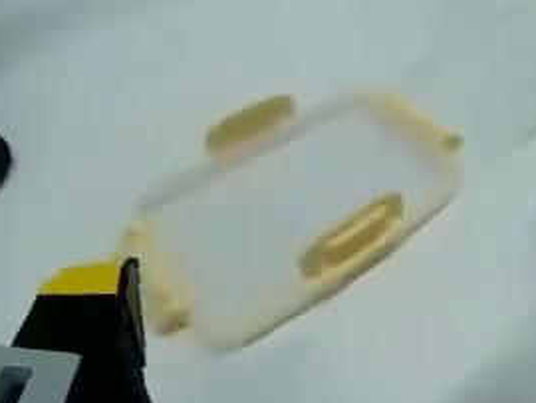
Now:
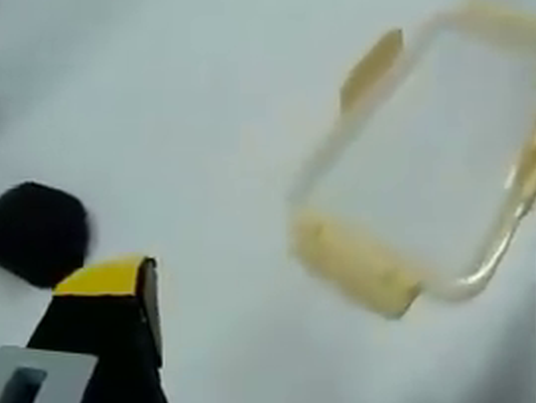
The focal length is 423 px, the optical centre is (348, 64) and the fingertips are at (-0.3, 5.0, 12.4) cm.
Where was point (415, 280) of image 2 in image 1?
[180, 311]
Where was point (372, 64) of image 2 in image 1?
[249, 120]
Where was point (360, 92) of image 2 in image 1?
[231, 142]
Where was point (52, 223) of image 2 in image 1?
out of view
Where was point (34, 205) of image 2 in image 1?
out of view
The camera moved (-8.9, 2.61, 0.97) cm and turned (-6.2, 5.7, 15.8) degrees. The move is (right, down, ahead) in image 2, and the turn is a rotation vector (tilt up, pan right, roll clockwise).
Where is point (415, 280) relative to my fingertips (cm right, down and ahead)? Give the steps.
Same point in image 1: (180, 311)
Lens distortion: too large to triangulate
Estimated depth: about 16.5 cm
Right of the camera: about 2.9 cm
Down from the camera: about 9.4 cm
From the fingertips = (right, down, depth) - fingertips = (2.9, 9.4, 16.5) - (-0.3, 5.0, 12.4) = (3.2, 4.4, 4.1) cm
Is that point where the fingertips would close? no
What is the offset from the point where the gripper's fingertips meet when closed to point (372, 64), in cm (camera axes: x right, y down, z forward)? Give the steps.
Same point in image 1: (249, 120)
Lens distortion: small
With the camera's turn undone = (249, 120) rotated by (6.2, -5.7, -15.8) degrees = (219, 106)
Parallax in x = 219 - 372 = -153 px
Pixels from centre = 219 - 348 = -129 px
Depth = (focal length * move right - pixels from centre * move ahead) / parallax = (423 * (-8.9) - (-129) * 0.97) / (-153) = (-3764.7 - (-125.13)) / (-153) = -3639.57 / (-153) = 23.8 cm
Right of the camera = (x - centre x) * depth / focal length = (372 - 348) * 23.8 / 423 = 1.4 cm
Down from the camera = (y - centre y) * depth / focal length = (64 - 64) * 23.8 / 423 = 0.0 cm
From the fingertips = (right, down, depth) - fingertips = (1.4, 0.0, 23.8) - (-0.3, 5.0, 12.4) = (1.7, -5.0, 11.4) cm
Is that point where the fingertips would close? no
